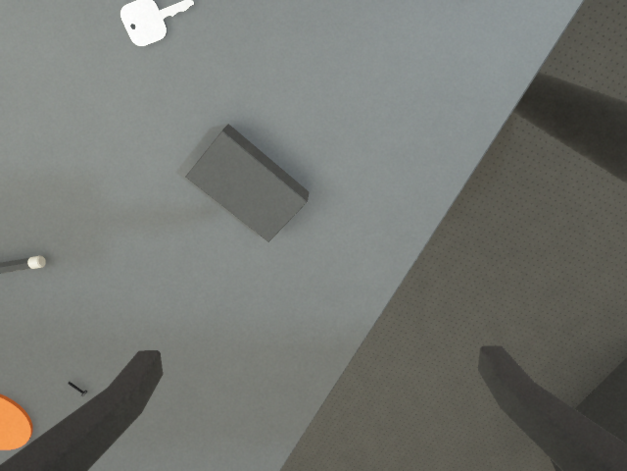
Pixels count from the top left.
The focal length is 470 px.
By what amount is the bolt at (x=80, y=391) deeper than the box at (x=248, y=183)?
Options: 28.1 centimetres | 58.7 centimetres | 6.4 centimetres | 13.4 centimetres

13.4 centimetres

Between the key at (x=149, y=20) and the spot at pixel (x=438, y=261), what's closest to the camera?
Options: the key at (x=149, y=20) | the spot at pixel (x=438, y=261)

the key at (x=149, y=20)

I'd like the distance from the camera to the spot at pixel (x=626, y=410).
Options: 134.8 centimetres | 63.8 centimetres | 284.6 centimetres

134.8 centimetres

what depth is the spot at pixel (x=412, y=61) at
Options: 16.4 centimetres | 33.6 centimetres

33.6 centimetres

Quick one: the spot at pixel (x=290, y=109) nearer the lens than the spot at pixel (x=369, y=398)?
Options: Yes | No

Yes

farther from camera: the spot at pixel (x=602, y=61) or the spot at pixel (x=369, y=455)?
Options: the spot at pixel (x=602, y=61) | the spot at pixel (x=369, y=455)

the spot at pixel (x=369, y=455)

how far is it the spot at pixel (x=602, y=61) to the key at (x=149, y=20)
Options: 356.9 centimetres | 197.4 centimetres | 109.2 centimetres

109.2 centimetres

